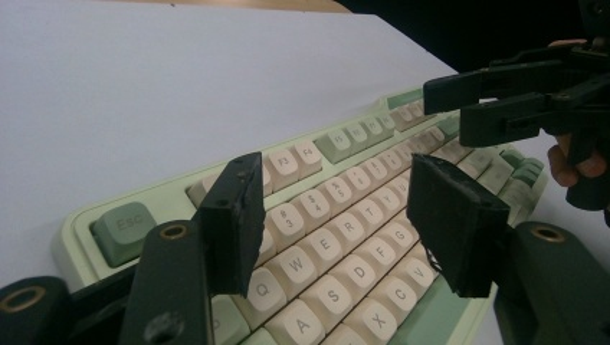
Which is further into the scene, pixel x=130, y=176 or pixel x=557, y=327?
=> pixel x=130, y=176
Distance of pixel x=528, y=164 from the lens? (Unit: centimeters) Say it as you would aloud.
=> twenty-nine centimetres
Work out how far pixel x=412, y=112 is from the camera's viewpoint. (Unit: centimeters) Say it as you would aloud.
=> twenty-six centimetres
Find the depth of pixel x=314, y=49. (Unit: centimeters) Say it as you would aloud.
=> thirty-seven centimetres
